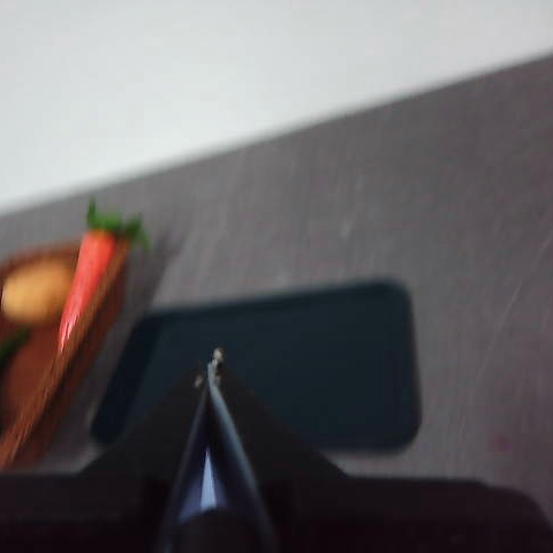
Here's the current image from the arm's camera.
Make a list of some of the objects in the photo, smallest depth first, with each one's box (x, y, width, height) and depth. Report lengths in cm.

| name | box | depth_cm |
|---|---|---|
| dark green tray | [91, 282, 328, 168] | 40.2 |
| red carrot | [58, 200, 89, 151] | 53.7 |
| yellow potato | [1, 260, 72, 65] | 55.0 |

